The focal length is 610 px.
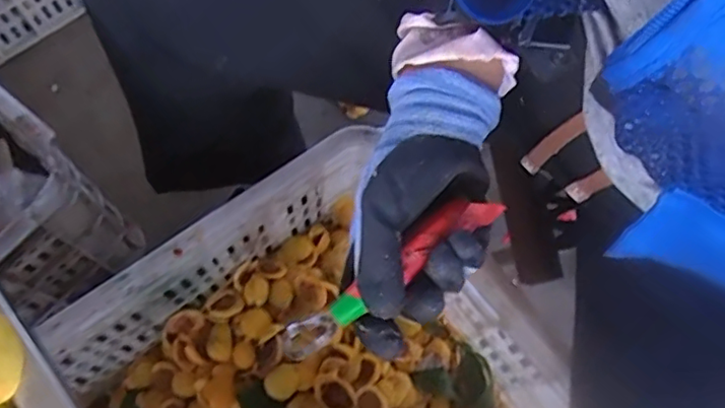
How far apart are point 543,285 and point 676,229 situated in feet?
0.832

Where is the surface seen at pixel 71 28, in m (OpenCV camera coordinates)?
(-0.436, -0.262, 0.920)

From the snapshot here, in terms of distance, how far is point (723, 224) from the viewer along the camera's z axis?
25.7 cm

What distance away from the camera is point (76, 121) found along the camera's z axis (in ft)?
2.749

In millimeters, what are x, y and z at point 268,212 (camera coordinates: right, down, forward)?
(-89, 8, 585)

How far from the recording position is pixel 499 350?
62.1 centimetres

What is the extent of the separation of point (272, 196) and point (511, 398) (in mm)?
361

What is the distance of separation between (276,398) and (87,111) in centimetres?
50.8

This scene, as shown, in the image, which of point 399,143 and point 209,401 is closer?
point 399,143

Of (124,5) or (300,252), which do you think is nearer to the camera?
(124,5)

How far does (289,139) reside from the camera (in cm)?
58.2

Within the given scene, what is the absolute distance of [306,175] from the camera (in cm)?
57.5

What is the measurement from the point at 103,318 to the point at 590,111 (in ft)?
1.377

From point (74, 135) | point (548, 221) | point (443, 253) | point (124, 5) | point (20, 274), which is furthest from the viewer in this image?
point (74, 135)

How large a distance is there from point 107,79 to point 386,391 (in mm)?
602

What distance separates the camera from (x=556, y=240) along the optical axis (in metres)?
0.526

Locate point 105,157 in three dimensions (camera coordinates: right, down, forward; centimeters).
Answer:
(-35.9, -6.4, 85.7)

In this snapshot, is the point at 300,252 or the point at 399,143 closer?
the point at 399,143

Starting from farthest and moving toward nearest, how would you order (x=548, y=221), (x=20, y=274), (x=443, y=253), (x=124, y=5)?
(x=20, y=274) → (x=548, y=221) → (x=124, y=5) → (x=443, y=253)

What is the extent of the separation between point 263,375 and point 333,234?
17.9 centimetres

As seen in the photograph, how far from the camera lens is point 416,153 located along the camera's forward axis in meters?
0.346

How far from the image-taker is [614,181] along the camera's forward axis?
14.72 inches

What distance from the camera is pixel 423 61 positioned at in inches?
14.19
